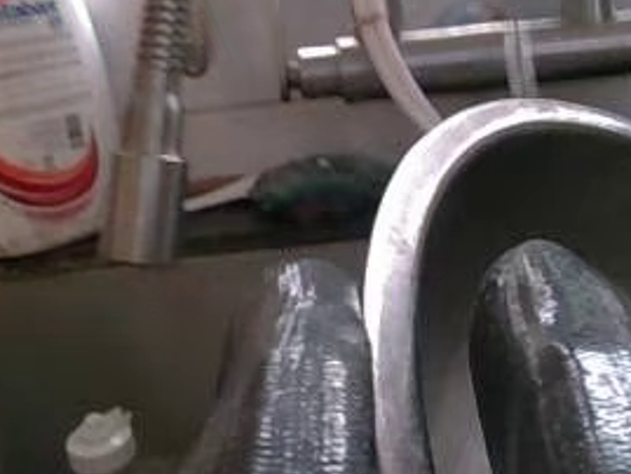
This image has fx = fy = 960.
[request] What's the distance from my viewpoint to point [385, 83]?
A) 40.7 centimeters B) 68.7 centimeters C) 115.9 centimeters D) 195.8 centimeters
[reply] A) 40.7 centimeters
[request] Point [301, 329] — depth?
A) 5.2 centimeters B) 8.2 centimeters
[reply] B) 8.2 centimeters
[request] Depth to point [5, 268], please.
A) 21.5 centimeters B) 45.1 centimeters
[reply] B) 45.1 centimeters
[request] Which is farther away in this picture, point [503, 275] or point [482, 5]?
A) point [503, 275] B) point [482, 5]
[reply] B) point [482, 5]
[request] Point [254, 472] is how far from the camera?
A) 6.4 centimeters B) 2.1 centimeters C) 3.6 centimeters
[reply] A) 6.4 centimeters
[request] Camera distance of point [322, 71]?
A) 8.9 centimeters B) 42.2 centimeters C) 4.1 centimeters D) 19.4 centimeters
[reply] B) 42.2 centimeters
